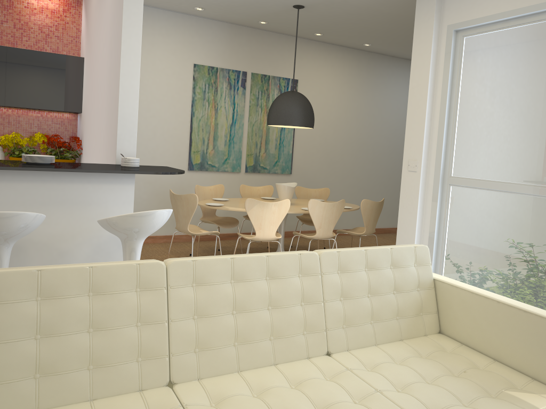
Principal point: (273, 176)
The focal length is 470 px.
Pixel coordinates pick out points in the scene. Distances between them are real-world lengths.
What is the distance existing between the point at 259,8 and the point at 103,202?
381cm

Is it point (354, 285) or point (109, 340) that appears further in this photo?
point (354, 285)

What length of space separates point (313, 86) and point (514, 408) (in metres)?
6.21

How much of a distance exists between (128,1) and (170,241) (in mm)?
3731

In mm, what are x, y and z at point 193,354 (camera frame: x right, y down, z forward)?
(-332, 748, 1978)

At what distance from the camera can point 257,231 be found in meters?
4.94

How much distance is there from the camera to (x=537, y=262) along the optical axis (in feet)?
12.3

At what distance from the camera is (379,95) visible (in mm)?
8332

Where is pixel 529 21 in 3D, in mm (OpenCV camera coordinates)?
(2094, -1267, 3850)

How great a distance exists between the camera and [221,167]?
22.8 feet

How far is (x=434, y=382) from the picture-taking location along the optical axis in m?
2.13

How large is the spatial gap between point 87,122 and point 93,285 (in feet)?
12.4

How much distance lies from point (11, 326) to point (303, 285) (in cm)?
124

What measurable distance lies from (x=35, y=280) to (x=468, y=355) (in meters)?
2.05

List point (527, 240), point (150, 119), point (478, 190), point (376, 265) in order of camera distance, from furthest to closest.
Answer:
point (150, 119) → point (478, 190) → point (527, 240) → point (376, 265)

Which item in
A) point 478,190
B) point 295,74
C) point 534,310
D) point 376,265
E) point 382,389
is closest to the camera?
point 382,389

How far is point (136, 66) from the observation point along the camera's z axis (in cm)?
384

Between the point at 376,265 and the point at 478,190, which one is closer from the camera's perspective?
the point at 376,265

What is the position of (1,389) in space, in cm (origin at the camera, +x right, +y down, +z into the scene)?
(-93, 73, 163)

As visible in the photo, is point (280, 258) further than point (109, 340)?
Yes

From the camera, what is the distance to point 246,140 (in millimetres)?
7128

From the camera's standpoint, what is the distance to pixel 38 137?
17.2 ft

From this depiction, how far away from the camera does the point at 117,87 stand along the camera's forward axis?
152 inches
